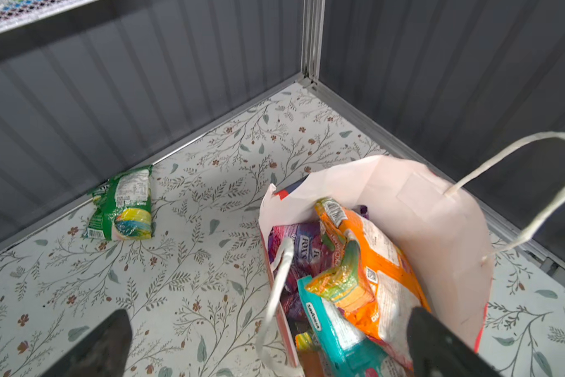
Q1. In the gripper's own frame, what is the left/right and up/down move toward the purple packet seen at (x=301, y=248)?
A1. 4cm to the right, 12cm down

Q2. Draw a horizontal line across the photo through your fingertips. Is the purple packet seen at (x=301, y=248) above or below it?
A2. above

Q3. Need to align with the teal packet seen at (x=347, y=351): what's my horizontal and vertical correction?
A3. 7cm to the right, 15cm down

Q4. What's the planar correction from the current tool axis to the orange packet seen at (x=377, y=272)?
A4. 10cm to the right, 10cm down

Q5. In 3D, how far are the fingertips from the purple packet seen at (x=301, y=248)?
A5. 20cm

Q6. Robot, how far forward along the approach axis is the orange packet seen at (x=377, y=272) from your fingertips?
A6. 11cm

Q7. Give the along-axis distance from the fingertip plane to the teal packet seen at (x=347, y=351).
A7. 8cm

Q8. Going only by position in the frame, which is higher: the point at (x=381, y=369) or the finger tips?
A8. the finger tips

